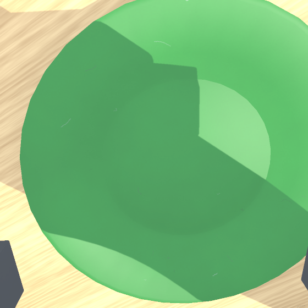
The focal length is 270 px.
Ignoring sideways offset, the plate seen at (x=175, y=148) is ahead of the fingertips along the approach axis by 78 mm.
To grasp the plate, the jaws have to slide right.
